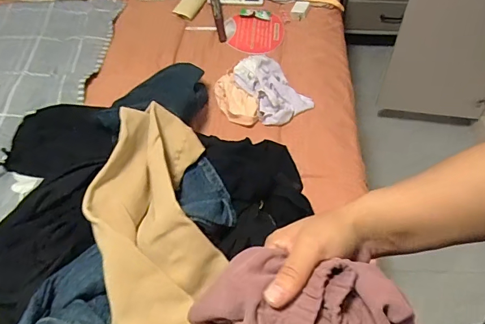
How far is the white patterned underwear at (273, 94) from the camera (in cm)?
111.5
